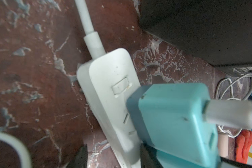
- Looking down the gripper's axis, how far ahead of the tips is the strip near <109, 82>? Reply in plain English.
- Only counting the approach direction, the strip near <109, 82> is forward of the fingertip plane by 0.011 meters.
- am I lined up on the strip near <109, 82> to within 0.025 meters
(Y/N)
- N
